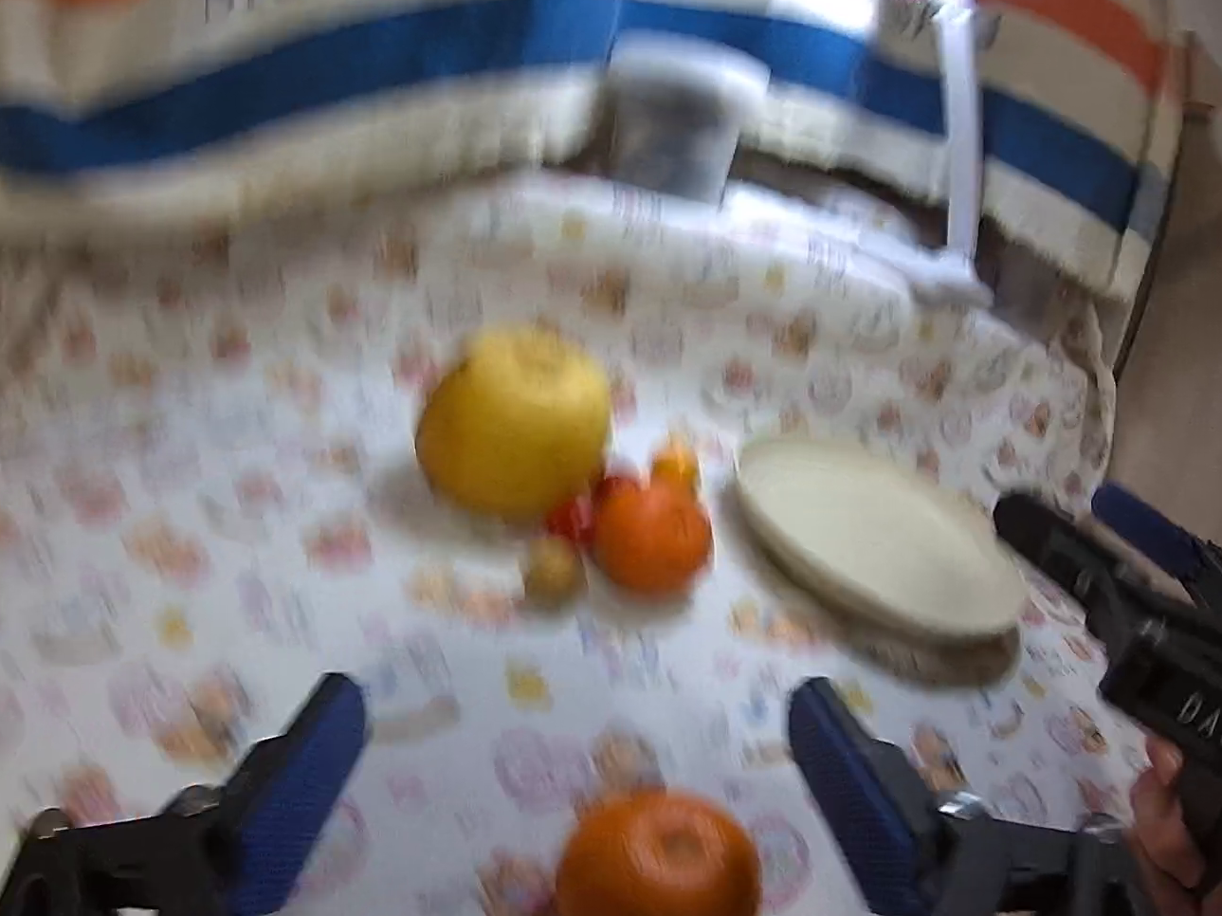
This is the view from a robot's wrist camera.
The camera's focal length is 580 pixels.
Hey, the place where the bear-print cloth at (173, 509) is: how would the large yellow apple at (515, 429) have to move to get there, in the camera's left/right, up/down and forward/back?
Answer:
Left 0.164 meters; down 0.031 meters; back 0.004 meters.
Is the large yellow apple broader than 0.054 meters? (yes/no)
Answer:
Yes.
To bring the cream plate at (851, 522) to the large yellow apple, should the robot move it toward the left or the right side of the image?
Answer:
Left.
